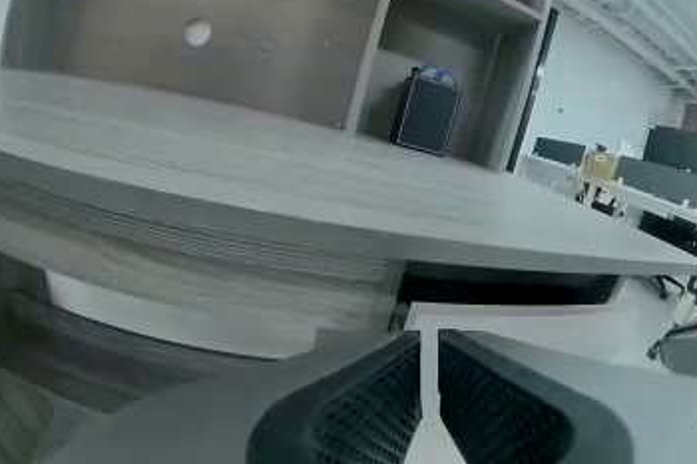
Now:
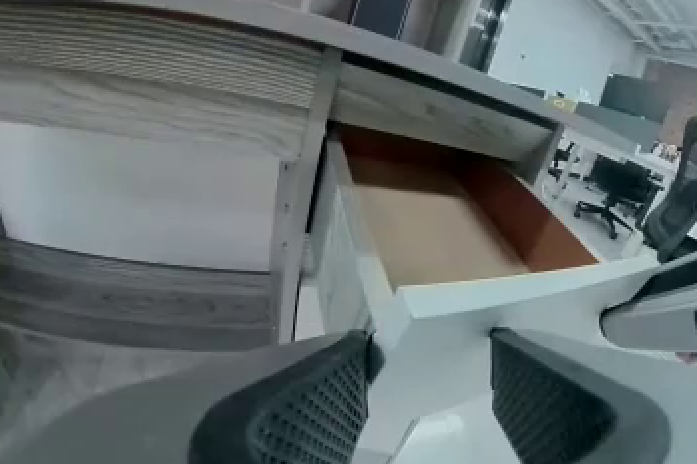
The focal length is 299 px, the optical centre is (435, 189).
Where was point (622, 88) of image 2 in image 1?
[664, 141]
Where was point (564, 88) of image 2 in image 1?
[605, 142]
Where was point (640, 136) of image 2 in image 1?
[686, 190]
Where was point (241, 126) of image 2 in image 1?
[309, 303]
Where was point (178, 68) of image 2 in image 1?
[236, 251]
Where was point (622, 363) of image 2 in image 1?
on the gripper
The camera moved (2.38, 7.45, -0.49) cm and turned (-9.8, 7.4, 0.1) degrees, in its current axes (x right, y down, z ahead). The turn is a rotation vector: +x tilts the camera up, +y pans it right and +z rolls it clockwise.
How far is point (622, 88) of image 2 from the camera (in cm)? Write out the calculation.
Same point in image 1: (664, 141)
Lens distortion: too large to triangulate
Estimated depth ≈ 219.7 cm
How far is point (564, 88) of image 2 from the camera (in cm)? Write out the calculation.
Same point in image 1: (605, 142)
Lens distortion: too large to triangulate
Estimated depth ≈ 401.5 cm
